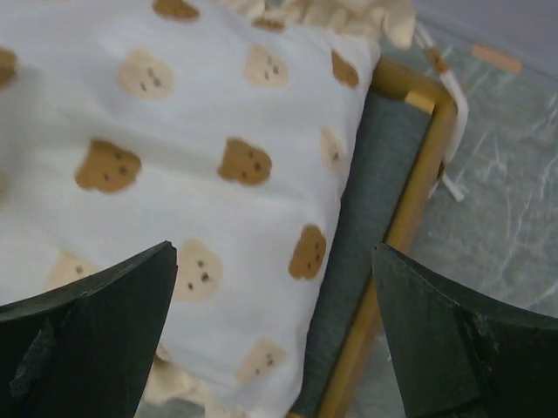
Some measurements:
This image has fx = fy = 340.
In the real scene, pixel column 160, row 124 and pixel column 319, row 154 are separated by 11 centimeters, point to point.
In the real scene, pixel column 441, row 280 and pixel column 289, row 37 are separated by 24 centimeters, point to point.
In the real scene, pixel column 119, row 122 and pixel column 367, row 151 are separated by 24 centimeters, point to point.
The camera is separated from pixel column 289, row 37 by 28 centimeters.
From the lens, pixel column 160, row 124 is about 22 centimeters away.
When pixel column 248, row 57 and pixel column 441, row 280 are compared by camera distance, the farther is pixel column 248, row 57.
The z-distance from the camera to pixel column 367, row 151 is 36 centimeters.
Pixel column 119, row 122 sits 21 centimeters from the camera.
